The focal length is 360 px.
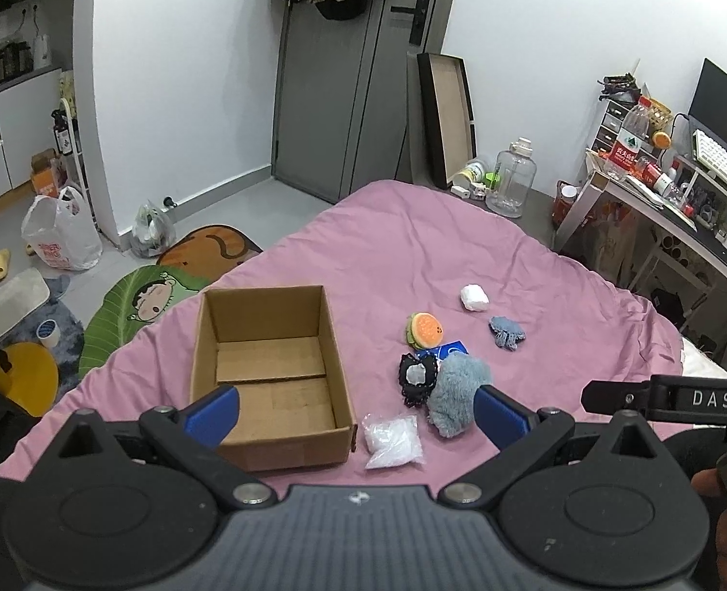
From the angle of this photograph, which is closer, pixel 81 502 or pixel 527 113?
pixel 81 502

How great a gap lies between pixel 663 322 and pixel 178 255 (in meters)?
1.54

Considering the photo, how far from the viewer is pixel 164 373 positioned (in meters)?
0.39

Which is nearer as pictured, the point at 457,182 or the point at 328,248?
the point at 328,248

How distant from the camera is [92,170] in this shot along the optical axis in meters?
1.03

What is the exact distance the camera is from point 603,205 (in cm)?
94.9

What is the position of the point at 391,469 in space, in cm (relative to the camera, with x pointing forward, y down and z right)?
(36.6, 19.3, 3.2)

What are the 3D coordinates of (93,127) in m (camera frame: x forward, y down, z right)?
(0.879, -0.589, -0.928)

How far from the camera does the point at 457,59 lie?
101.4 cm

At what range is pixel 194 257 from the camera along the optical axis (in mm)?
1247

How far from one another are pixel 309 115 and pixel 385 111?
396 mm

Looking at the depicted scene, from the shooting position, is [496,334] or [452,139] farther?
[452,139]

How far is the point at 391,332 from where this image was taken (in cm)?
51.9

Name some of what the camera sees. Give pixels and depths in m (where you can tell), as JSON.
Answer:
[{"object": "monitor", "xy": [720, 105]}, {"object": "plastic bag", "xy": [60, 236], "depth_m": 0.918}, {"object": "grey door", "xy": [343, 86], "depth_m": 1.346}, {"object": "cluttered desk", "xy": [672, 197]}, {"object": "bed", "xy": [459, 250], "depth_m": 0.697}]

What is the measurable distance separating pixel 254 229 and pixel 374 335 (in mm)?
1104

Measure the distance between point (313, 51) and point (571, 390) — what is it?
157.8 centimetres

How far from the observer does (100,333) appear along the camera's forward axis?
0.90 m

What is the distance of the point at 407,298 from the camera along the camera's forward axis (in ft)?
1.88
